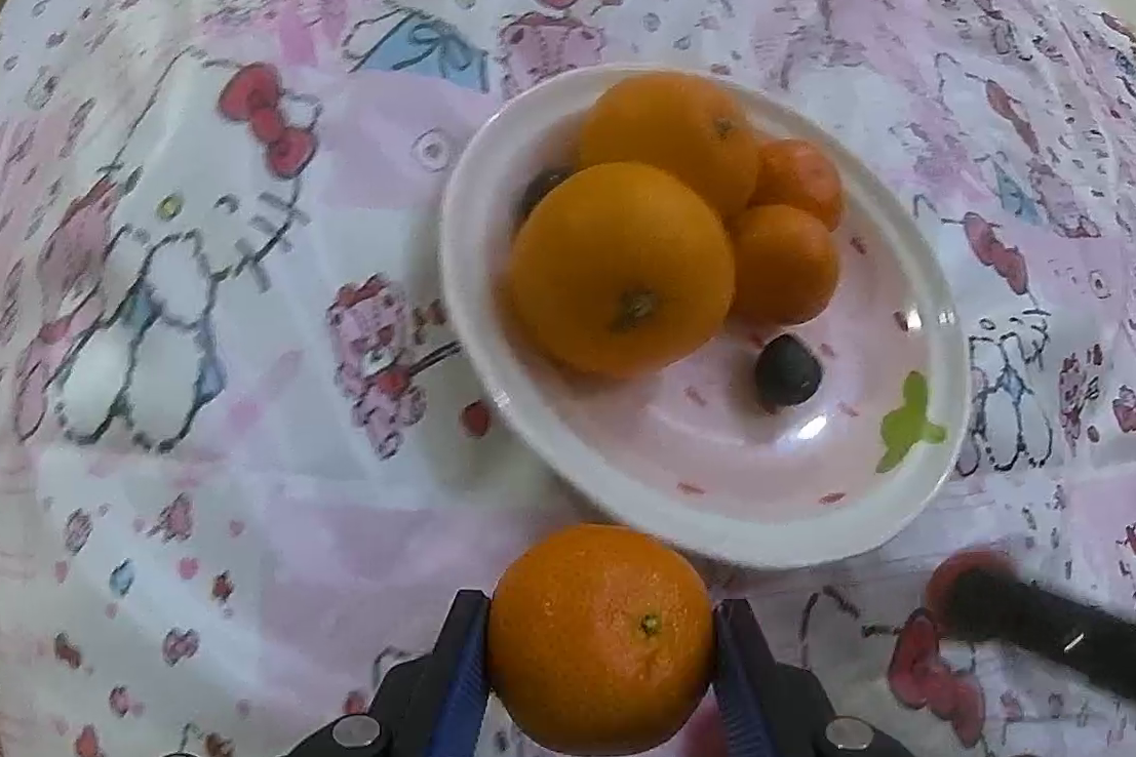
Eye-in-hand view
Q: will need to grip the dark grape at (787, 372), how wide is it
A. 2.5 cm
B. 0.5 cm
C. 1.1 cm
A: A
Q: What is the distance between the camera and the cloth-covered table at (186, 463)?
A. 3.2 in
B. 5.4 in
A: B
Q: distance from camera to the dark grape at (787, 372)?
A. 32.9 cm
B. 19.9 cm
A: B
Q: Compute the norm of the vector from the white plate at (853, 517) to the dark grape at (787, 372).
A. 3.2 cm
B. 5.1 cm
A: B
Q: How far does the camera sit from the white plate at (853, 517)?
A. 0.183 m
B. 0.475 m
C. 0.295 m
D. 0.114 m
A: A
